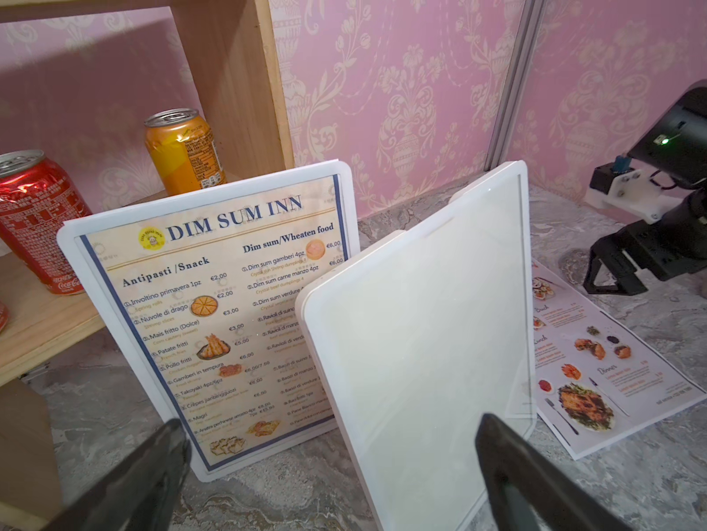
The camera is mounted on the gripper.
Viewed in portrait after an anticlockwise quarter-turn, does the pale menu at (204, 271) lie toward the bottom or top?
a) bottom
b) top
a)

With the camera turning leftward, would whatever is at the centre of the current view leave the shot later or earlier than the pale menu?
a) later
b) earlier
b)

